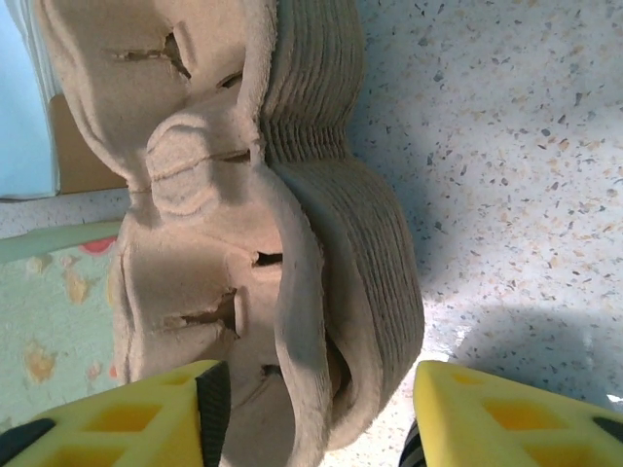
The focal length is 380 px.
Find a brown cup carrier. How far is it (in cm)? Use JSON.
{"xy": [265, 258], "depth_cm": 15.9}
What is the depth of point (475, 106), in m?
0.165
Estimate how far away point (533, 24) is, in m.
0.149
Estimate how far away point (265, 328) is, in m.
0.160
